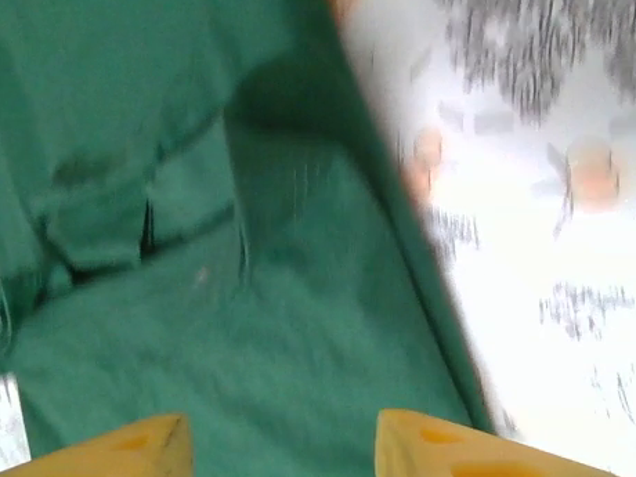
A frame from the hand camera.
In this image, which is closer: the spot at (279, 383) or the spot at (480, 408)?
The spot at (480, 408), it seems.
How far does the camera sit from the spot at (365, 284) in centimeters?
Close to 16.2 centimeters.
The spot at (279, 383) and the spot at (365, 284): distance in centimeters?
Best guess: 6.0 centimeters.
